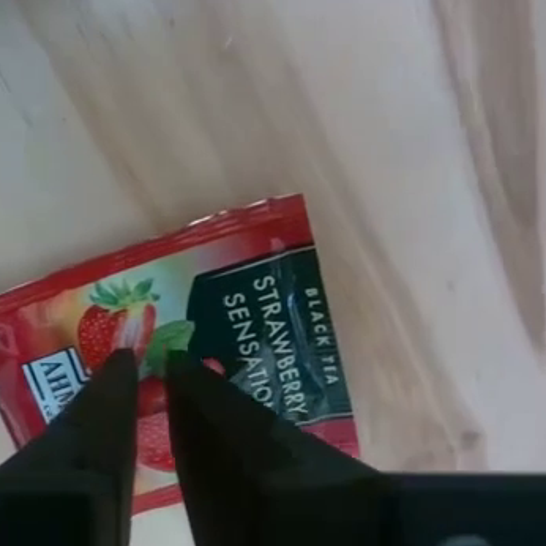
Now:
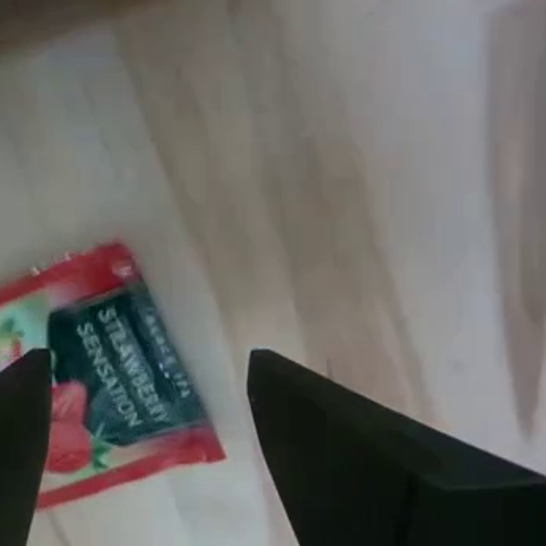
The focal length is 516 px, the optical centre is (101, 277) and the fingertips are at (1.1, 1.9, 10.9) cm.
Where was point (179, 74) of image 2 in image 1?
[79, 4]
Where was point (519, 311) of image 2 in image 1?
[506, 214]
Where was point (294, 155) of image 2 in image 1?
[217, 66]
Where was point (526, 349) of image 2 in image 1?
[521, 257]
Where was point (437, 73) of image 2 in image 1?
out of view
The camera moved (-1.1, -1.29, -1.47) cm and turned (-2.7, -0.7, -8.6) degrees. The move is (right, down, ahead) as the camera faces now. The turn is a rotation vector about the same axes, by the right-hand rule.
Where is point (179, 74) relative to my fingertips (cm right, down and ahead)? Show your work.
In image 1: (79, 4)
Lens distortion: small
With the camera's turn undone = (79, 4) rotated by (2.7, 0.7, 8.6) degrees = (129, -28)
Disparity in y = -28 - 74 = -102 px
Pixels from centre = -28 - 277 = -305 px
Depth = (focal length * move down - pixels from centre * move ahead) / disparity = (516 * (-1.29) - (-305) * (-1.47)) / (-102) = (-665.64 - 448.35) / (-102) = -1113.99 / (-102) = 10.9 cm
Right of the camera = (x - centre x) * depth / focal length = (179 - 101) * 10.9 / 516 = 1.6 cm
Down from the camera = (y - centre y) * depth / focal length = (74 - 277) * 10.9 / 516 = -4.3 cm
Offset = (right, down, depth) - fingertips = (1.6, -4.3, 10.9) - (1.1, 1.9, 10.9) = (0.5, -6.2, 0.0) cm
Is that point where the fingertips would close? no
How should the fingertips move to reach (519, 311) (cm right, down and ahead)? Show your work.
In image 1: (506, 214)
Lens distortion: small
With the camera's turn undone = (506, 214) rotated by (2.7, 0.7, 8.6) degrees = (525, 251)
Disparity in y = 251 - 311 = -60 px
Pixels from centre = 251 - 277 = -26 px
Depth = (focal length * move down - pixels from centre * move ahead) / disparity = (516 * (-1.29) - (-26) * (-1.47)) / (-60) = (-665.64 - 38.22) / (-60) = -703.86 / (-60) = 11.7 cm
Right of the camera = (x - centre x) * depth / focal length = (519 - 101) * 11.7 / 516 = 9.5 cm
Down from the camera = (y - centre y) * depth / focal length = (311 - 277) * 11.7 / 516 = 0.8 cm
Offset = (right, down, depth) - fingertips = (9.5, 0.8, 11.7) - (1.1, 1.9, 10.9) = (8.4, -1.1, 0.8) cm
Is that point where the fingertips would close? no
